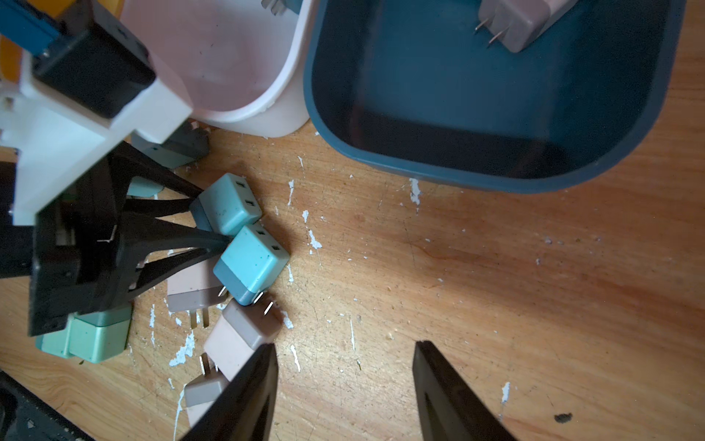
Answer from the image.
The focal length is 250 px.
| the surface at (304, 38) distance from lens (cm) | 15 |
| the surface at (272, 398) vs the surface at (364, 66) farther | surface at (364, 66) |
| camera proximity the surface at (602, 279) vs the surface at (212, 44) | surface at (602, 279) |
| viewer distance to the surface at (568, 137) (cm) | 15 |
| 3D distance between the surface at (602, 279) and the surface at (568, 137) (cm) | 8 |
